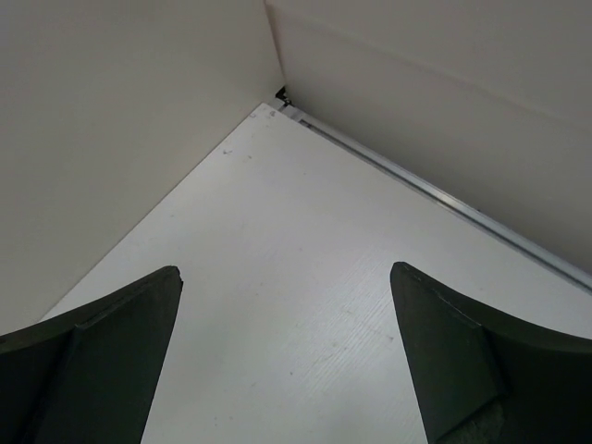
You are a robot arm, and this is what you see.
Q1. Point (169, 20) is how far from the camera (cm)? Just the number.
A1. 40.5

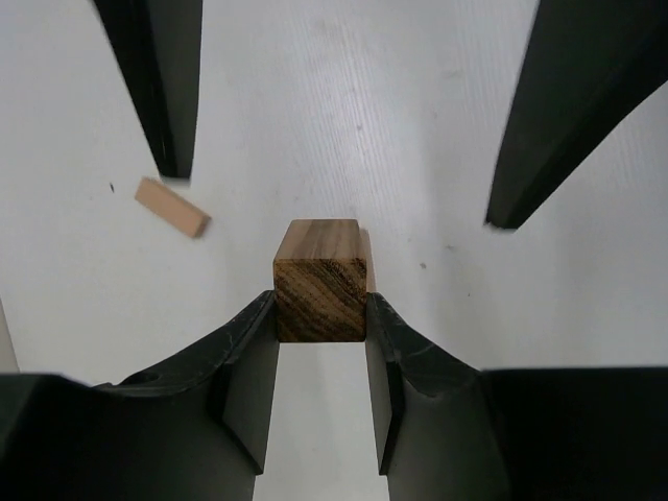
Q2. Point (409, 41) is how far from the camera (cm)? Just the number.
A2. 33.0

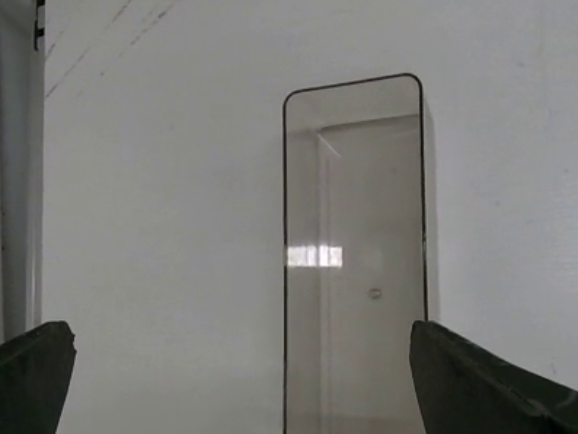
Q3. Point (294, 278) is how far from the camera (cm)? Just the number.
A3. 37.7

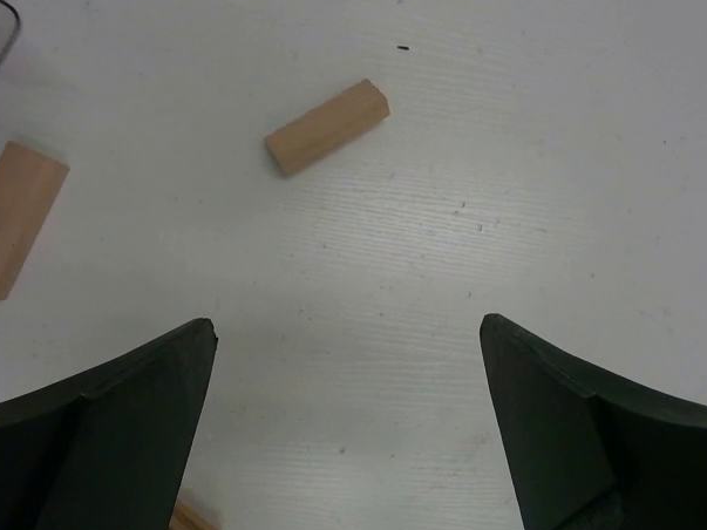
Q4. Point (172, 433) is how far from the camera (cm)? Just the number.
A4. 11.7

